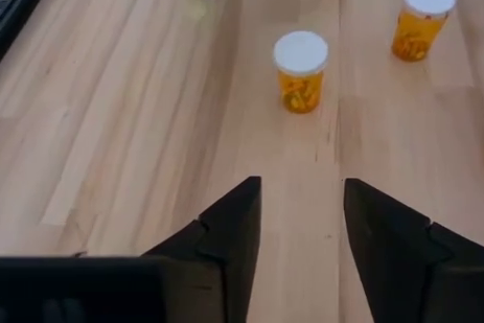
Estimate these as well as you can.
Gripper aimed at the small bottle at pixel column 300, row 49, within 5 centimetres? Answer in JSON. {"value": true}
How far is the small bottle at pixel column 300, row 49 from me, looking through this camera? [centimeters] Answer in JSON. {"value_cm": 28}
